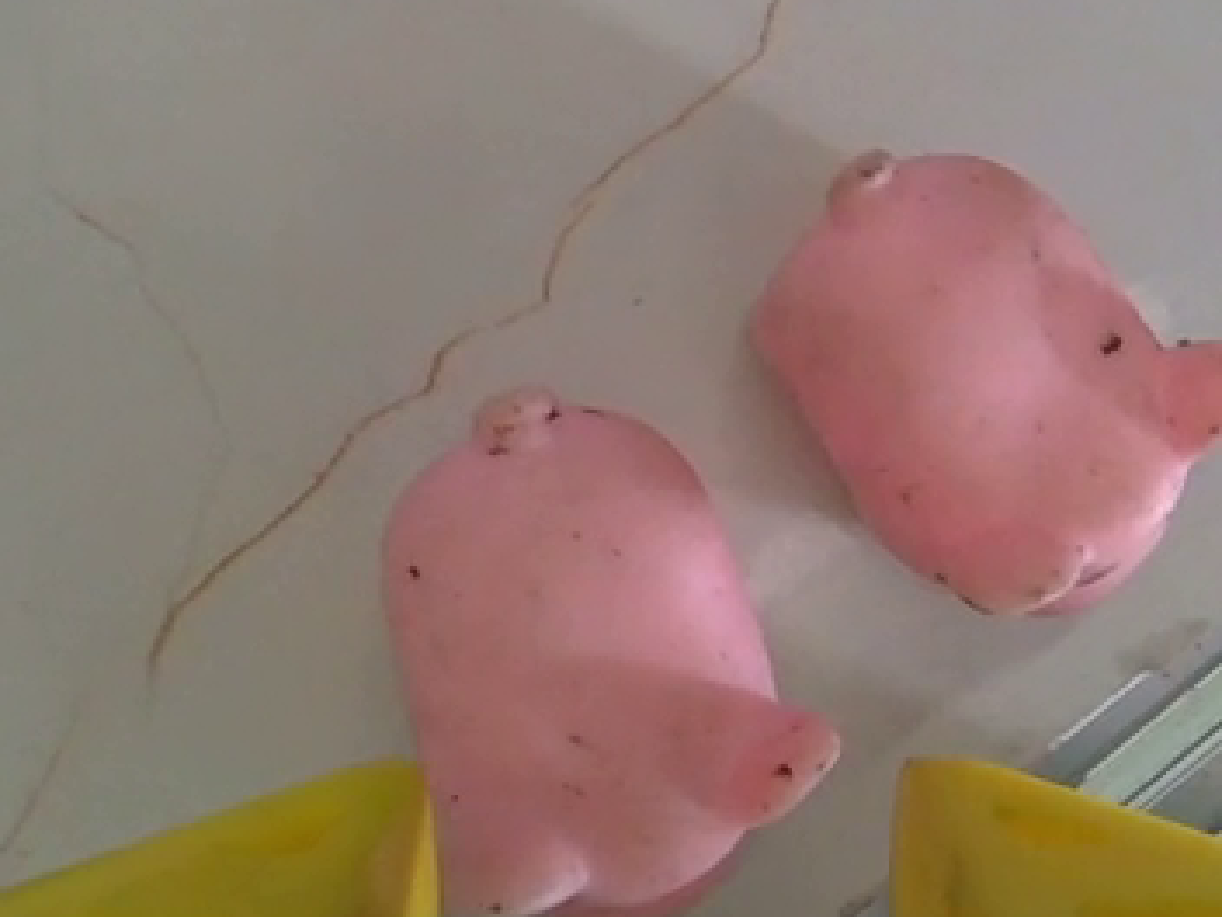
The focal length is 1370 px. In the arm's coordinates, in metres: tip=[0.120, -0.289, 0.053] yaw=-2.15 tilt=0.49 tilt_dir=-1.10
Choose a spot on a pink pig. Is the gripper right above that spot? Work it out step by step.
Pink pig: pixel (991, 394)
Going straight down, the gripper lands at: (621, 767)
Gap right in the picture ≈ 0.033 m
Gap up in the picture ≈ 0.028 m
Picture right, in the arm's axes = (cos(yaw), sin(yaw)) = (cos(-2.15), sin(-2.15)) = (-0.547, -0.837)
Picture up, in the arm's axes = (-sin(yaw), cos(yaw)) = (0.837, -0.547)
Move = gap right * picture right + gap up * picture up = 0.033 * (-0.547, -0.837) + 0.028 * (0.837, -0.547) = (0.005, -0.043) m
Goal = tip + move = (0.120, -0.289) + (0.005, -0.043) = (0.125, -0.332) m
Distance to move = sqrt(0.005^2 + (-0.043)^2) = 0.043 m
Lined up (within 0.02 m)? 0.043 >= 0.02, so no
